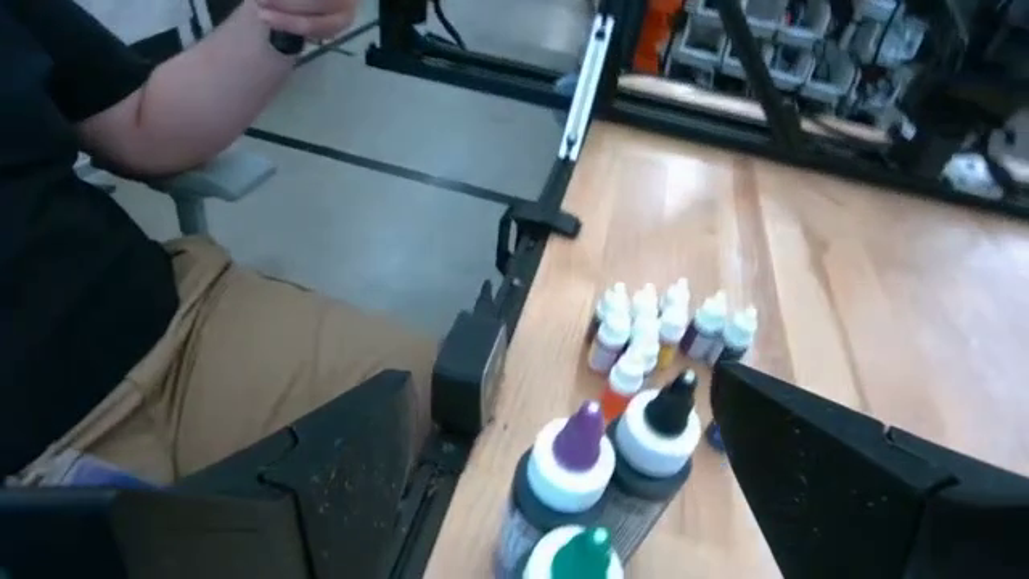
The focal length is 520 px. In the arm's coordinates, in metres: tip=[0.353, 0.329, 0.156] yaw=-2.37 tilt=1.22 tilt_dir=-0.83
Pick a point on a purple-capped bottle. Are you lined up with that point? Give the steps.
Purple-capped bottle: pixel (566, 467)
Going straight down, the gripper lands at: (535, 527)
Error right in the picture ≈ 0.010 m
Error up in the picture ≈ 0.018 m
Picture right, in the arm's axes = (cos(yaw), sin(yaw)) = (cos(-2.37), sin(-2.37)) = (-0.717, -0.697)
Picture up, in the arm's axes = (-sin(yaw), cos(yaw)) = (0.697, -0.717)
Move = error right × picture right + error up × picture up = 0.010 × (-0.717, -0.697) + 0.018 × (0.697, -0.717) = (0.005, -0.020) m
Target = tip + move = (0.353, 0.329) + (0.005, -0.020) = (0.358, 0.309) m
Distance to move = √(0.005² + (-0.020)²) = 0.021 m
Lined up (within 0.02 m)? 0.021 ≥ 0.02, so no
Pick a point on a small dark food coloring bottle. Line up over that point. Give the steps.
Small dark food coloring bottle: pixel (655, 433)
Going straight down, the gripper lands at: (535, 527)
Error right in the picture ≈ 0.042 m
Error up in the picture ≈ 0.035 m
Picture right, in the arm's axes = (cos(yaw), sin(yaw)) = (cos(-2.37), sin(-2.37)) = (-0.717, -0.697)
Picture up, in the arm's axes = (-sin(yaw), cos(yaw)) = (0.697, -0.717)
Move = error right × picture right + error up × picture up = 0.042 × (-0.717, -0.697) + 0.035 × (0.697, -0.717) = (-0.006, -0.054) m
Target = tip + move = (0.353, 0.329) + (-0.006, -0.054) = (0.347, 0.275) m
Distance to move = √((-0.006)² + (-0.054)²) = 0.054 m
Lined up before moving (within 0.02 m)? 0.054 ≥ 0.02, so no
